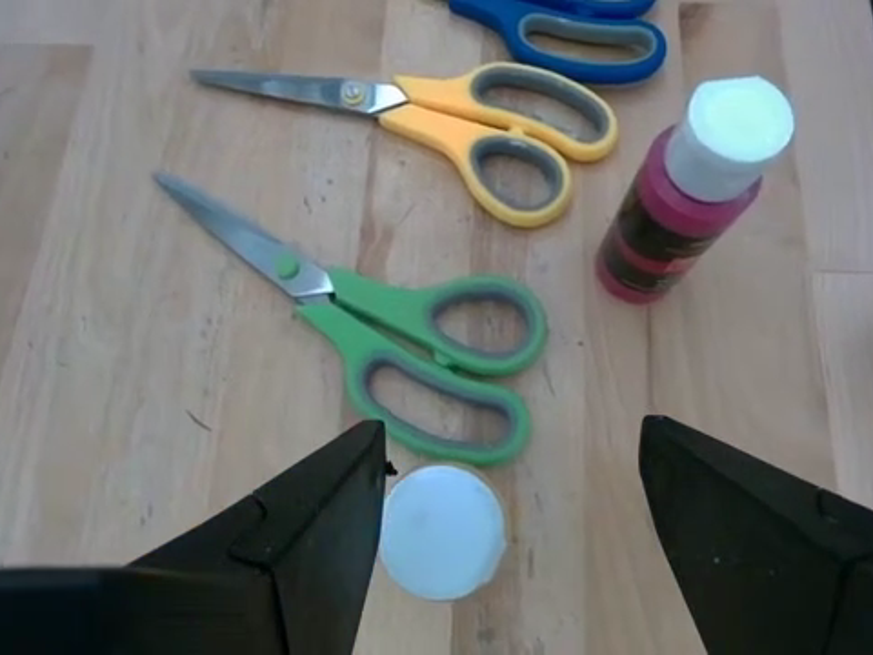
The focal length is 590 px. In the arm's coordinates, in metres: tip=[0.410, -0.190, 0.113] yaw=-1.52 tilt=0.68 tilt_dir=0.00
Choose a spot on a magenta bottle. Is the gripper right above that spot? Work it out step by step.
Magenta bottle: pixel (693, 190)
Going straight down, the gripper lands at: (472, 487)
Offset right in the picture ≈ 0.057 m
Offset up in the picture ≈ 0.071 m
Picture right, in the arm's axes = (cos(yaw), sin(yaw)) = (cos(-1.52), sin(-1.52)) = (0.051, -0.999)
Picture up, in the arm's axes = (-sin(yaw), cos(yaw)) = (0.999, 0.051)
Move = offset right * picture right + offset up * picture up = 0.057 * (0.051, -0.999) + 0.071 * (0.999, 0.051) = (0.074, -0.053) m
Target = tip + move = (0.410, -0.190) + (0.074, -0.053) = (0.484, -0.243) m
Length of the move = sqrt(0.074^2 + (-0.053)^2) = 0.091 m
Lined up (within 0.02 m)? 0.091 >= 0.02, so no
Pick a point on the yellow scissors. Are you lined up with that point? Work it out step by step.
Yellow scissors: pixel (439, 111)
Going straight down, the gripper lands at: (472, 487)
Offset right in the picture ≈ -0.013 m
Offset up in the picture ≈ 0.158 m
Picture right, in the arm's axes = (cos(yaw), sin(yaw)) = (cos(-1.52), sin(-1.52)) = (0.051, -0.999)
Picture up, in the arm's axes = (-sin(yaw), cos(yaw)) = (0.999, 0.051)
Move = offset right * picture right + offset up * picture up = -0.013 * (0.051, -0.999) + 0.158 * (0.999, 0.051) = (0.157, 0.021) m
Target = tip + move = (0.410, -0.190) + (0.157, 0.021) = (0.567, -0.169) m
Length of the move = sqrt(0.157^2 + 0.021^2) = 0.158 m
Lined up (within 0.02 m)? 0.158 >= 0.02, so no
